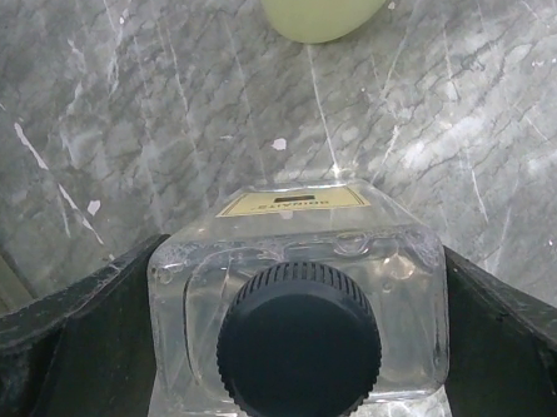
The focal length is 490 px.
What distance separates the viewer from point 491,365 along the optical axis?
100 mm

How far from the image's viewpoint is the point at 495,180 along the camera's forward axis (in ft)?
0.893

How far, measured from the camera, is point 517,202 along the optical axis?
273 millimetres

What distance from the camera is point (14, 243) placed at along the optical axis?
0.958 feet

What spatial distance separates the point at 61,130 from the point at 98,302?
0.690 feet

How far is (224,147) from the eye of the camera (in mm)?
278

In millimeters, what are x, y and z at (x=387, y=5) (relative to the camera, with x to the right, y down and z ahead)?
(60, -112, 262)

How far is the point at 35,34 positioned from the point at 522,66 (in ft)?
0.892

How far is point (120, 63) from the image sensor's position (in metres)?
0.275

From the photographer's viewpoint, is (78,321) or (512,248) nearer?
(78,321)

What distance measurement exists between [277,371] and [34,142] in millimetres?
237

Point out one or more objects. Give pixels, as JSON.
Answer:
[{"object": "square clear black-capped bottle", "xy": [299, 327]}]

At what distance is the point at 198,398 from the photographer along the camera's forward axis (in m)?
0.126

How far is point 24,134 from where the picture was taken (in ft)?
0.928

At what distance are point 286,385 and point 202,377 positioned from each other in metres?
0.029

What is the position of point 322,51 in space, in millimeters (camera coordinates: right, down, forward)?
(24, -87, 268)

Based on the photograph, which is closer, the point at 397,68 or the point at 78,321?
the point at 78,321

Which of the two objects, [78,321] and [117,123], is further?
[117,123]
